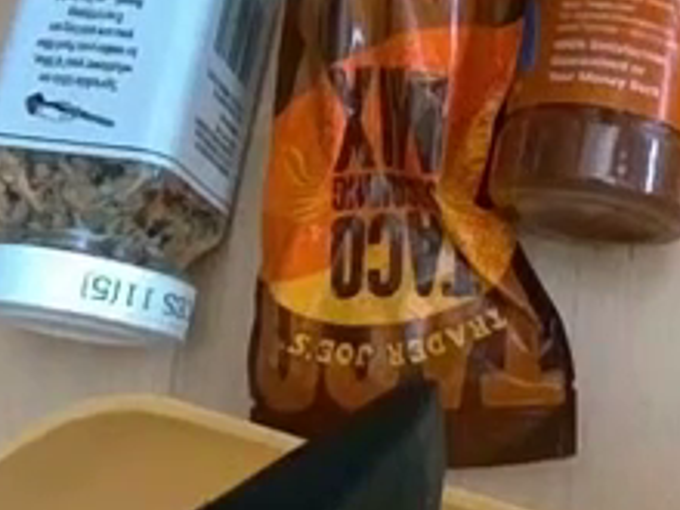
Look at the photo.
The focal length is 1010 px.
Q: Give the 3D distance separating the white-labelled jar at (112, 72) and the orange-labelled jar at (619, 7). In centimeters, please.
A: 10.6
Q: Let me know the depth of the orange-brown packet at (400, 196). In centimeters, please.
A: 22.3
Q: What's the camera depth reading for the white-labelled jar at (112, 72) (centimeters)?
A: 22.5
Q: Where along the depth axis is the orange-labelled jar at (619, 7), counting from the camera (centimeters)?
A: 20.4
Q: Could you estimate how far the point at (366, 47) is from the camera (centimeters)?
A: 22.4
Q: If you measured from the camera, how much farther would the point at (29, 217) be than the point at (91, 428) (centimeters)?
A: 5.5
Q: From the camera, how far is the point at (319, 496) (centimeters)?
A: 7.8
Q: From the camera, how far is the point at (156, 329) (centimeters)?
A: 22.8
